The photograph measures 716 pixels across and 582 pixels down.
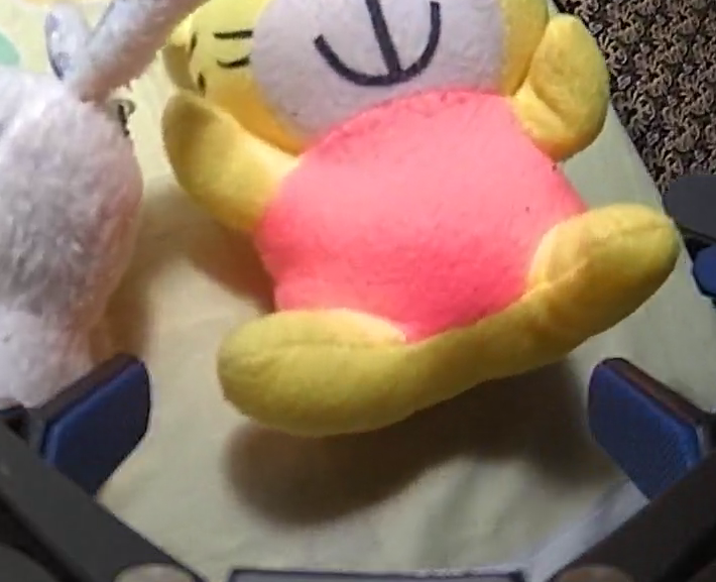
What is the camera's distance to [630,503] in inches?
10.86

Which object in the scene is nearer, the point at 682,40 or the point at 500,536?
the point at 500,536

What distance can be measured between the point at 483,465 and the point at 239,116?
0.145 metres

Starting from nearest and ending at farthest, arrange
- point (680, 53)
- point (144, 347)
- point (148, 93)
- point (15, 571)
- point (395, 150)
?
point (15, 571) < point (395, 150) < point (144, 347) < point (148, 93) < point (680, 53)

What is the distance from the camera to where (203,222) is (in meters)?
0.252

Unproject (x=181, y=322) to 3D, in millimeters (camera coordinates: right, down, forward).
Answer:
(-57, 11, 239)

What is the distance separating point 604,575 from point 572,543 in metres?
0.215

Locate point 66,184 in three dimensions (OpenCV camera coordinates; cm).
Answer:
(-6.8, -2.3, 16.3)

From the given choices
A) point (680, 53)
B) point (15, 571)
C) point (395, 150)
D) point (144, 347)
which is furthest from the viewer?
point (680, 53)

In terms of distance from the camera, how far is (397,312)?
8.05 inches

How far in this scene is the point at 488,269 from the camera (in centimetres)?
20.4

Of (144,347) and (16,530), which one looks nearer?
(16,530)

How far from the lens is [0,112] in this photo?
15.9 cm

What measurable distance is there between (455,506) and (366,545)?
3.5cm

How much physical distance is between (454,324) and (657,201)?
183 millimetres

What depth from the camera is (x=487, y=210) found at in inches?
8.08

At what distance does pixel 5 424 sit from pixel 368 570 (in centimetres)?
16.0

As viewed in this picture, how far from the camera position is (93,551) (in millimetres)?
69

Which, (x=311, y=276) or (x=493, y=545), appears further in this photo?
(x=493, y=545)

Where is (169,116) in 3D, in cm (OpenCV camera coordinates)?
(-5.8, -5.2, 22.0)

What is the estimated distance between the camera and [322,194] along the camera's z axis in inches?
8.35

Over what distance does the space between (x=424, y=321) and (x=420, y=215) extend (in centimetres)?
2.9

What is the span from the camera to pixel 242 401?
0.628 ft
